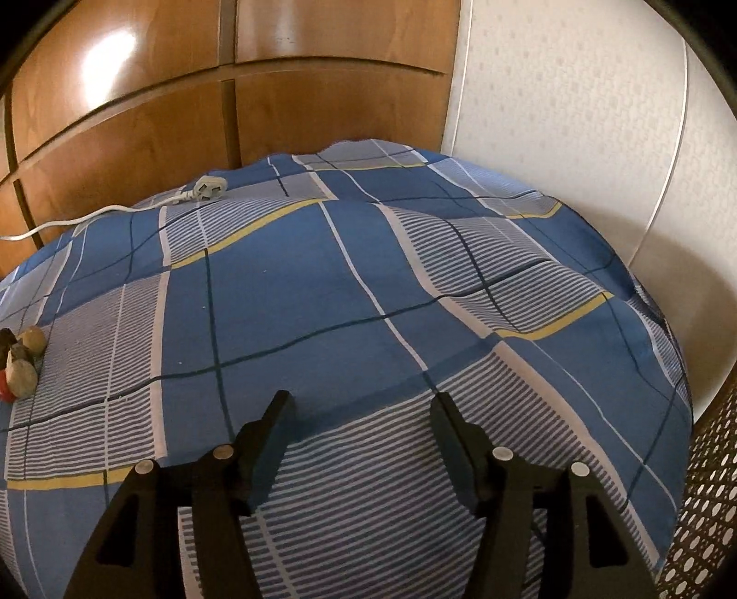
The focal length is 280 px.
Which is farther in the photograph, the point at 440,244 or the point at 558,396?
the point at 440,244

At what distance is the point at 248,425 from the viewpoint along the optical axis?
0.285ft

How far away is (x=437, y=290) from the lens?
0.565 feet

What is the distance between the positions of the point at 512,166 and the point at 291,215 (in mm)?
374

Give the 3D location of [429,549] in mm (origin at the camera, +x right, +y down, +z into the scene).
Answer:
(24, 83, 76)

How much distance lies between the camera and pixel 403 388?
12.4 cm

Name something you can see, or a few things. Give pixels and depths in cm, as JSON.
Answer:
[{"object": "plug", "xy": [210, 189], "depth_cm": 23.7}]

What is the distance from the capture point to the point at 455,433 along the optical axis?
0.273 ft

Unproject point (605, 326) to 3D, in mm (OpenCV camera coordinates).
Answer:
(175, 4, 149)

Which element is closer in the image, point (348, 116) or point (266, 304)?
point (266, 304)

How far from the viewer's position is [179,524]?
71 millimetres

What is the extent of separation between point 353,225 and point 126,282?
0.183m

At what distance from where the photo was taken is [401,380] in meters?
0.127

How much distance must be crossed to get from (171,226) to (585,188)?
0.473 meters

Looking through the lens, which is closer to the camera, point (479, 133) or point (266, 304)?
point (266, 304)

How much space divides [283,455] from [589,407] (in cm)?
13.6

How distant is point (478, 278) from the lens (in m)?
0.173

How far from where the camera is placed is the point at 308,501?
0.088 metres
